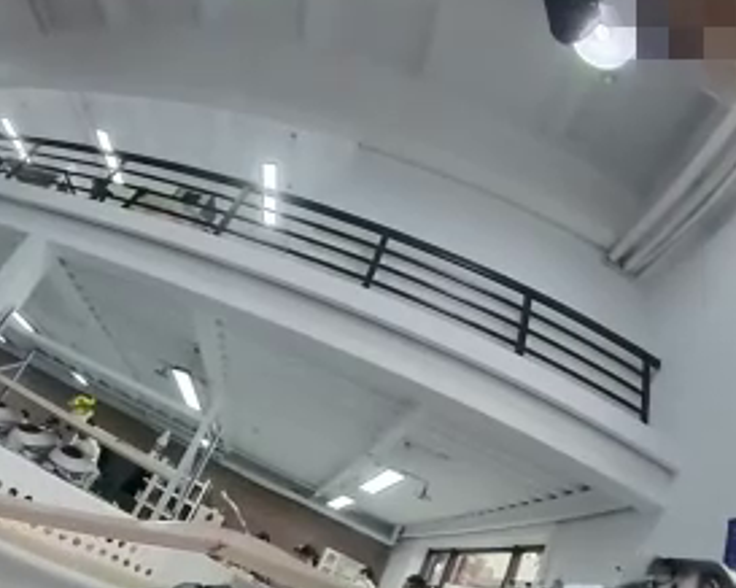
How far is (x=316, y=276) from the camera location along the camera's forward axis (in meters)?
2.943

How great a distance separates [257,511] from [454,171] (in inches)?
189.04

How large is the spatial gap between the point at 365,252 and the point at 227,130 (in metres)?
2.738

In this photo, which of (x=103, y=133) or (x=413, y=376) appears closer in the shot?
(x=413, y=376)

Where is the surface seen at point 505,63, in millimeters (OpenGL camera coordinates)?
(1529, 2354, -4388)

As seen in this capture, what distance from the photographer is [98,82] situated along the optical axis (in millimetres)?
4333

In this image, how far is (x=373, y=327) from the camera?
115.04 inches

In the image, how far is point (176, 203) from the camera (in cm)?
355.8

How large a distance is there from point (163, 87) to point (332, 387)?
4.000 metres

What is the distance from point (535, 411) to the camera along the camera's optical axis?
2.921 meters

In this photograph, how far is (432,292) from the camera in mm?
3496

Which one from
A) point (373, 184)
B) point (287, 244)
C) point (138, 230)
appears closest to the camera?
point (138, 230)

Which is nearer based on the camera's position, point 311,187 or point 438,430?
point 438,430

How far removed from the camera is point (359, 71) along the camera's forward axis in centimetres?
469.4

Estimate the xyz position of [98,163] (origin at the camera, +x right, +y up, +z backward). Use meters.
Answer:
(-2.595, 1.509, -3.600)

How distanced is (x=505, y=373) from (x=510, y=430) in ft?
1.249

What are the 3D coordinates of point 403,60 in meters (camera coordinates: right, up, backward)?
(0.527, 2.586, -4.710)

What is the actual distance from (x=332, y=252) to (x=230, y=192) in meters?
1.190

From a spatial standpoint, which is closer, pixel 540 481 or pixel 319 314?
pixel 319 314

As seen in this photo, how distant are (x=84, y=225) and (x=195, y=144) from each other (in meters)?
2.718

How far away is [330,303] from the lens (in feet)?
9.452

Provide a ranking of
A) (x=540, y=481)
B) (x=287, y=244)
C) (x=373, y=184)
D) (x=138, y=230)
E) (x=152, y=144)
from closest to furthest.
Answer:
(x=138, y=230) → (x=287, y=244) → (x=540, y=481) → (x=373, y=184) → (x=152, y=144)

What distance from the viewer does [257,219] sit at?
3550mm
